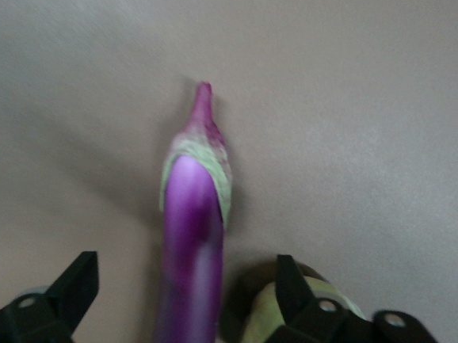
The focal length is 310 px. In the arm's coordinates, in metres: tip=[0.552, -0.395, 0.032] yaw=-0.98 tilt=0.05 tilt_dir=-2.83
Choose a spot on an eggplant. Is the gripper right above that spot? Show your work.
Eggplant: at (188, 240)
Spot straight below the gripper: (187, 272)
Error right in the image ≈ 0.002 m
Error up in the image ≈ 0.021 m
Image right, in the arm's axes = (cos(yaw), sin(yaw)) = (cos(-0.98), sin(-0.98)) = (0.557, -0.830)
Image up, in the arm's axes = (-sin(yaw), cos(yaw)) = (0.830, 0.557)
Move = error right × image right + error up × image up = 0.002 × (0.557, -0.830) + 0.021 × (0.830, 0.557) = (0.019, 0.010) m
Target = tip + move = (0.552, -0.395) + (0.019, 0.010) = (0.571, -0.385) m
Length of the move = √(0.019² + 0.010²) = 0.021 m
Lined up (within 0.02 m)? 0.021 ≥ 0.02, so no
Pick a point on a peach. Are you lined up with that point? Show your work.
Peach: at (263, 316)
Spot straight below the gripper: (187, 272)
Error right in the image ≈ 0.041 m
Error up in the image ≈ -0.030 m
Image right, in the arm's axes = (cos(yaw), sin(yaw)) = (cos(-0.98), sin(-0.98)) = (0.557, -0.830)
Image up, in the arm's axes = (-sin(yaw), cos(yaw)) = (0.830, 0.557)
Move = error right × image right + error up × image up = 0.041 × (0.557, -0.830) + (-0.030) × (0.830, 0.557) = (-0.002, -0.051) m
Target = tip + move = (0.552, -0.395) + (-0.002, -0.051) = (0.550, -0.446) m
Length of the move = √((-0.002)² + (-0.051)²) = 0.051 m
Lined up (within 0.02 m)? 0.051 ≥ 0.02, so no
